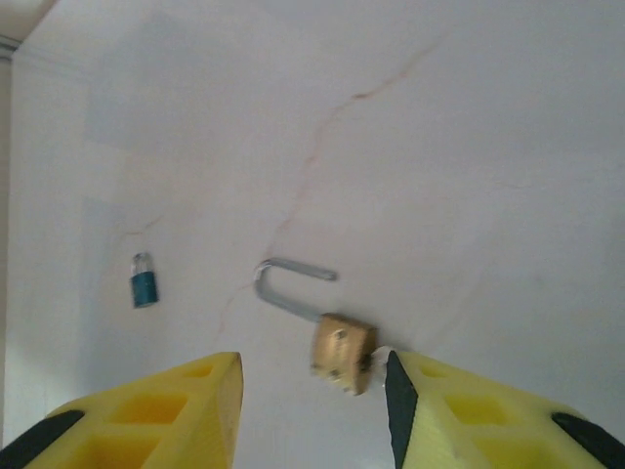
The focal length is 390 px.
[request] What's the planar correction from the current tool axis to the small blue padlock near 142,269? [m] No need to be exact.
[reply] Left by 0.14 meters and down by 0.09 meters
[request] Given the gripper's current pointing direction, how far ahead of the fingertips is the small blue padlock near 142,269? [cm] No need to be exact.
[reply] Approx. 19 centimeters
